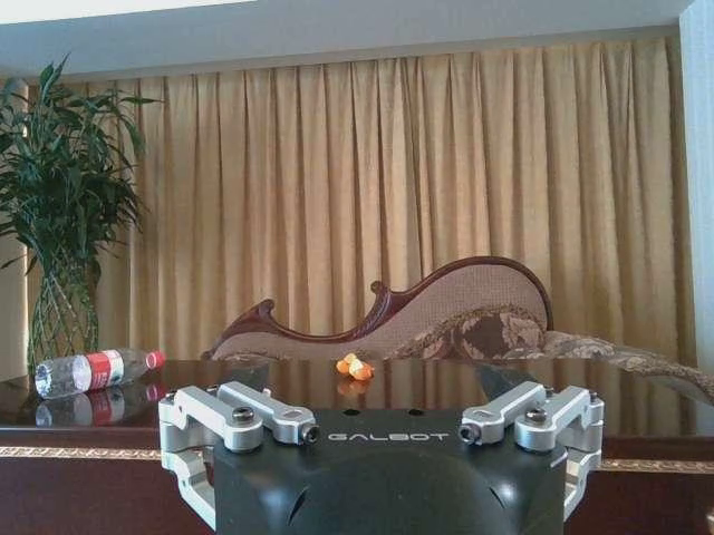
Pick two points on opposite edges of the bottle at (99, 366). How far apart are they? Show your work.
Real size ≈ 6.0 cm
Edge pixels: (97, 352), (102, 387)
Size in pixels = sqrt((102 - 97)^2 + (387 - 352)^2) = 35 px
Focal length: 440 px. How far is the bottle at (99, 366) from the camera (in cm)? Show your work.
Depth = focal length * real size / size in pixels = 440 * 6.0 / 35 = 75.4 cm
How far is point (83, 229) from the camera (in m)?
2.063
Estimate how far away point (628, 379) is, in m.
0.727
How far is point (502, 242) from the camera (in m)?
2.630
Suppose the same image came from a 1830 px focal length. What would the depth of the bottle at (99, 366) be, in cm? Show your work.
Depth = focal length * real size / size in pixels = 1830 * 6.0 / 35 = 313.7 cm
